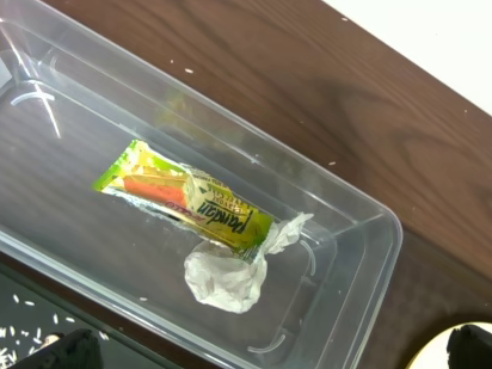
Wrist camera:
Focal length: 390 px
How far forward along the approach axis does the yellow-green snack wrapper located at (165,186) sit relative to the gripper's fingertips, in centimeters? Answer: approx. 20.7 centimeters
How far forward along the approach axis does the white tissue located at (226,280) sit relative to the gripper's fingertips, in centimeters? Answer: approx. 16.3 centimeters
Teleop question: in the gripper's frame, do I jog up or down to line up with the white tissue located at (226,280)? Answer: down
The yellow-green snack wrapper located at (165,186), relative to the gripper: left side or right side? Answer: left
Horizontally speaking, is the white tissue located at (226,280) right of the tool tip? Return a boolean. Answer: false
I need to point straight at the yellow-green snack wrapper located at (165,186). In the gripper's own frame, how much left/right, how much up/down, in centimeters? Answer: left 8.3 centimeters, down 4.3 centimeters
